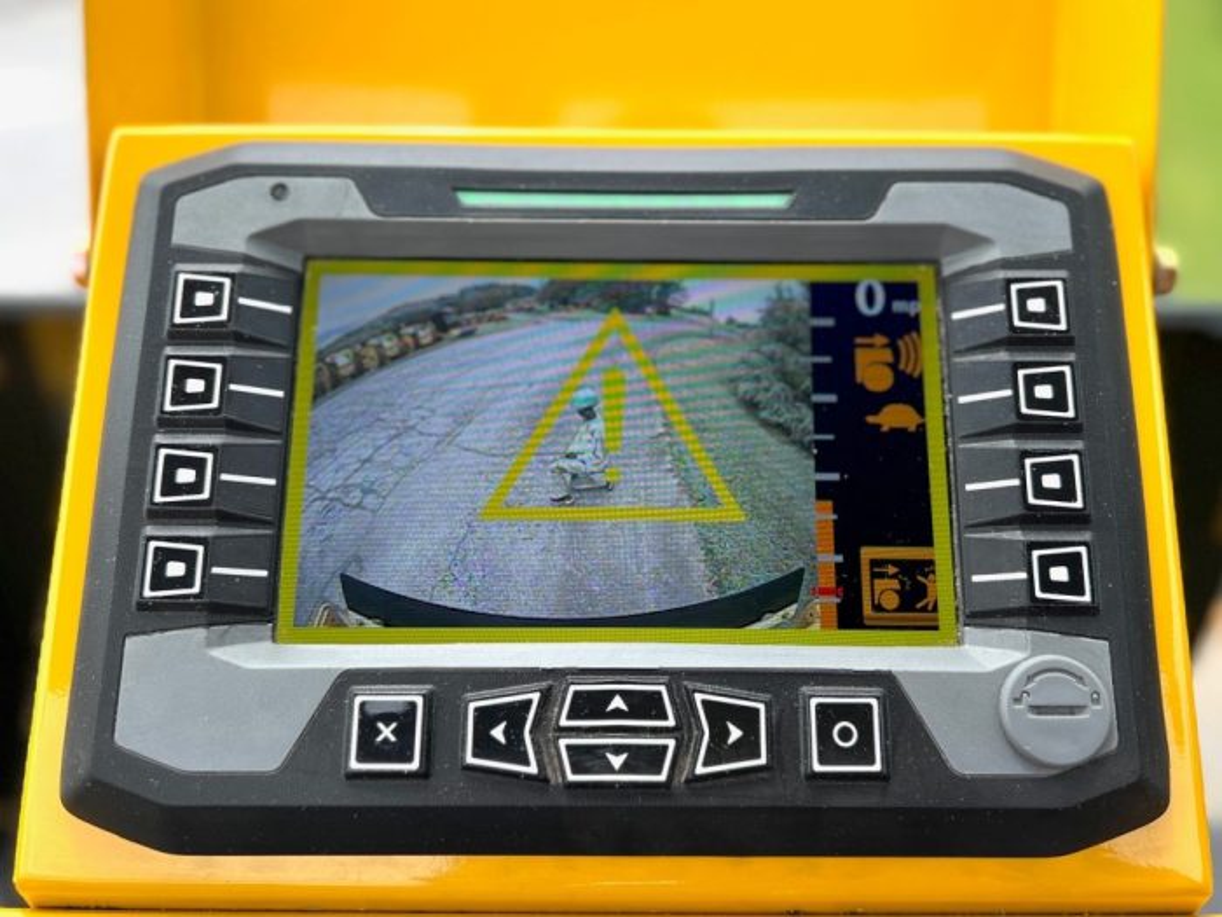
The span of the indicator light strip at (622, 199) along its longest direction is 8 centimetres.
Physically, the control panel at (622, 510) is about 24 centimetres in length.
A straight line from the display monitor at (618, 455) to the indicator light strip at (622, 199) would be 6 centimetres long.
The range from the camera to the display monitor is 52 centimetres.
